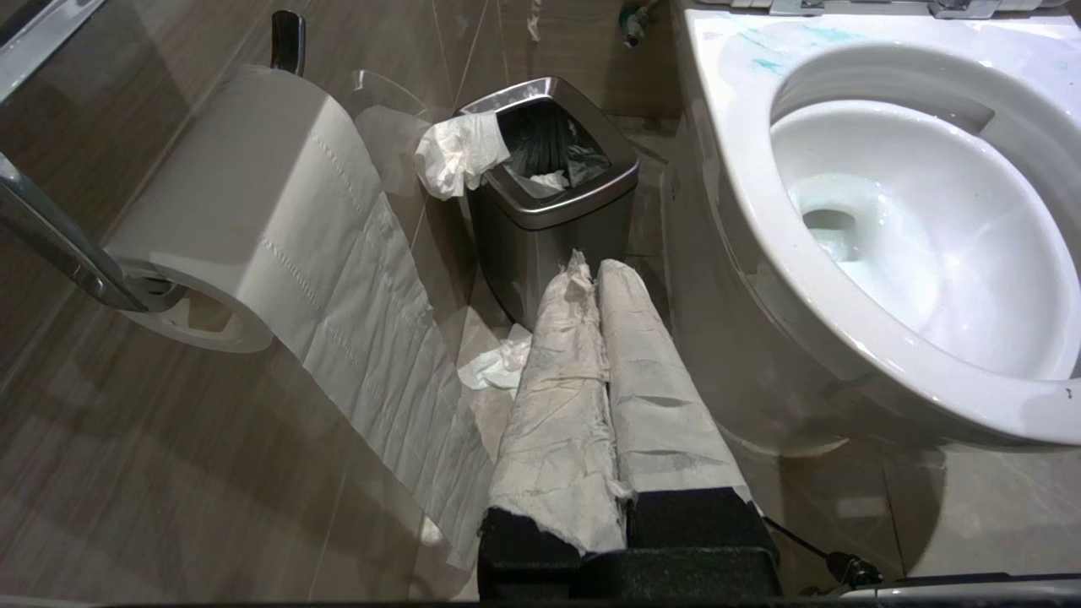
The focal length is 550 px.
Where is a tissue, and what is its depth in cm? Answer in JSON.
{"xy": [463, 149], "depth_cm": 67.4}
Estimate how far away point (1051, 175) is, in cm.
52.6
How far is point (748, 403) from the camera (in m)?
0.712
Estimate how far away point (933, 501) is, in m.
0.707
